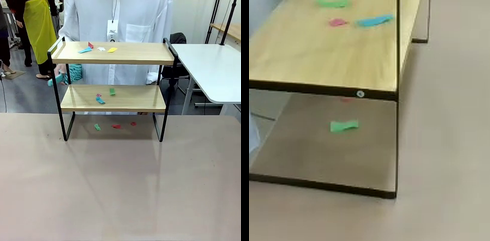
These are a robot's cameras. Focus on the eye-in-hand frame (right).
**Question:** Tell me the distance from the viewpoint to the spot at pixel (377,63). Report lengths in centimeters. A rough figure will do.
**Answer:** 48 centimeters

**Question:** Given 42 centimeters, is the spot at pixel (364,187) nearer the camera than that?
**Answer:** no

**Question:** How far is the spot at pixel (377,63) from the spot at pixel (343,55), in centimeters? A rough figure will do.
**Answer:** 4 centimeters

